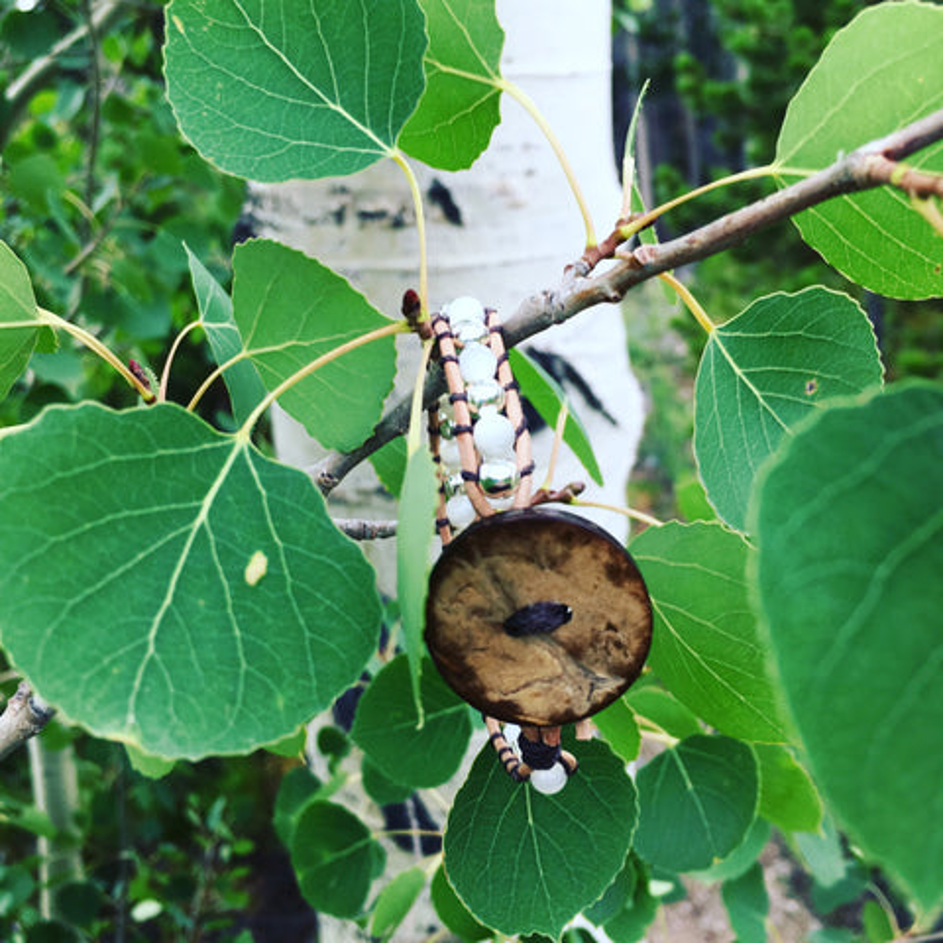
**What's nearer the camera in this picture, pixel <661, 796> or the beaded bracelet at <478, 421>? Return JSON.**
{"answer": "beaded bracelet at <478, 421>"}

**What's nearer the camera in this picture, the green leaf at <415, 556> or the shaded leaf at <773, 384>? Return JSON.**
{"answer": "green leaf"}

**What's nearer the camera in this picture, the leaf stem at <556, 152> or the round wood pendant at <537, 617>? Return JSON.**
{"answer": "round wood pendant"}

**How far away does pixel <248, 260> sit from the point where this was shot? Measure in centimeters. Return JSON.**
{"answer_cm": 19.0}

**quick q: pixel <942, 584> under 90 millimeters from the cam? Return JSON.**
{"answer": false}

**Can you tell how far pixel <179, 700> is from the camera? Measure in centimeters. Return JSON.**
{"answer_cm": 15.3}

